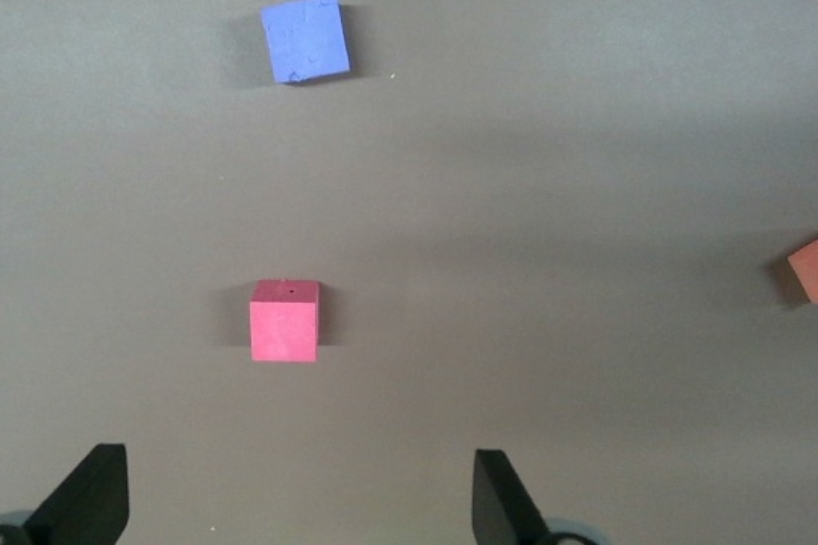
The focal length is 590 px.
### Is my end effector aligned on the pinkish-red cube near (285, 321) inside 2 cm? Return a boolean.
false

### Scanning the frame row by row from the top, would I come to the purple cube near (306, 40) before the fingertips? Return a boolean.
true

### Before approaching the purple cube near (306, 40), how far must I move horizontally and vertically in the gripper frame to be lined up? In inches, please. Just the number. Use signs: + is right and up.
(-1, 8)

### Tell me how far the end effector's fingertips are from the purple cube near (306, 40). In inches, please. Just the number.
15

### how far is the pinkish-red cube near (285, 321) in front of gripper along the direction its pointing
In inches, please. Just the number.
15

